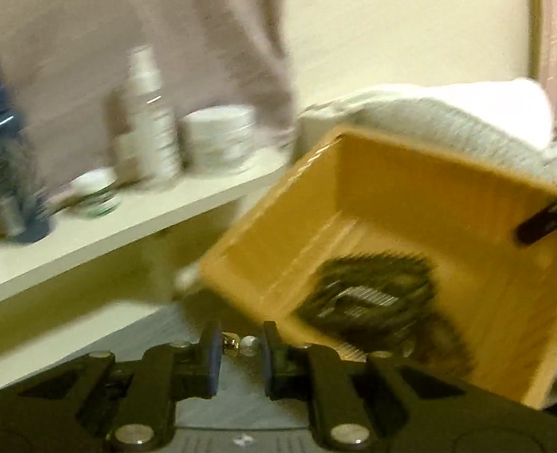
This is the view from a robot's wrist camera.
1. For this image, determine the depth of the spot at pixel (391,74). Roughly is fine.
Close to 0.66m.
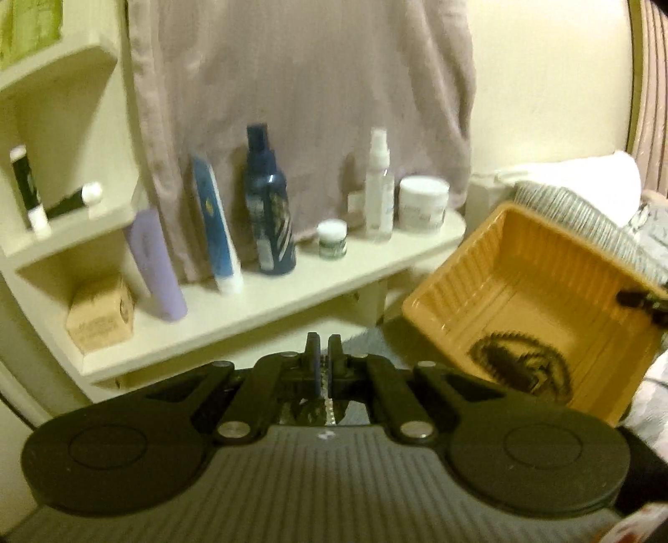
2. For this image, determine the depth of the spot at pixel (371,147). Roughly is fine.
Close to 0.31m.
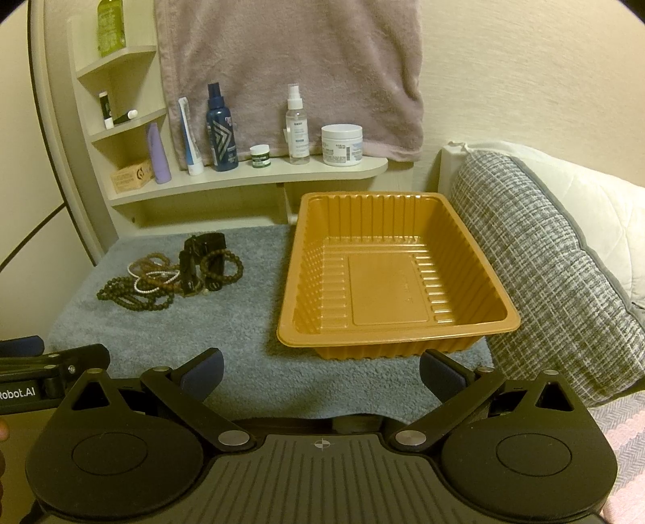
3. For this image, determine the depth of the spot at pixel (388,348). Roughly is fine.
Close to 0.27m.
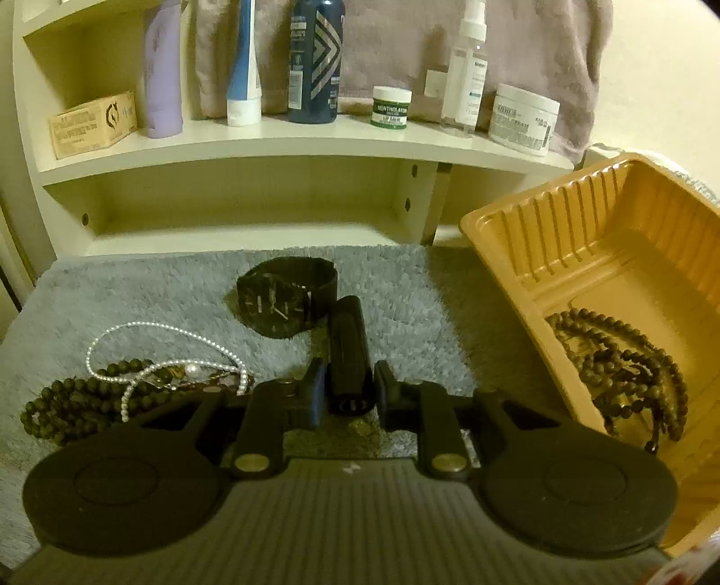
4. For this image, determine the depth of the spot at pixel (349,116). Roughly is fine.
Close to 0.27m.
